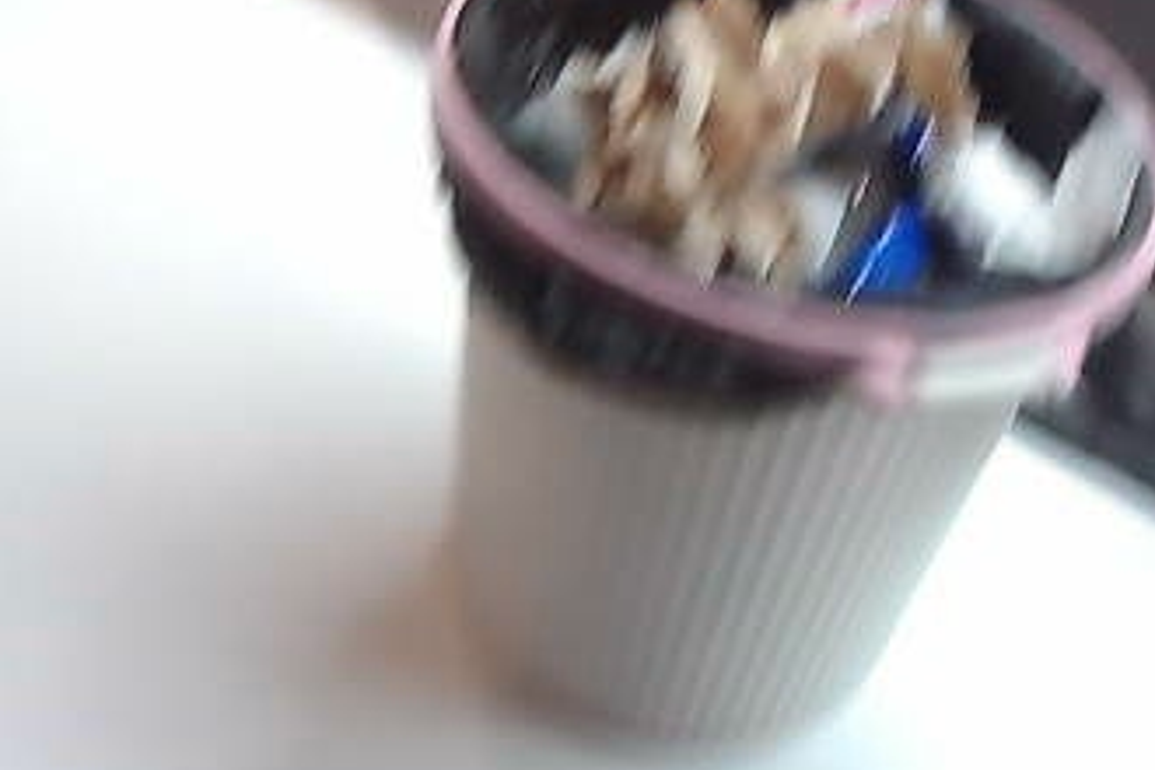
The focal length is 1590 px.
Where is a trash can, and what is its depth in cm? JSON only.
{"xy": [715, 477], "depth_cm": 49.1}
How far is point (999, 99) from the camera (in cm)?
58.9
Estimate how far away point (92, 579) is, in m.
0.645
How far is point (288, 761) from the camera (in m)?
0.597
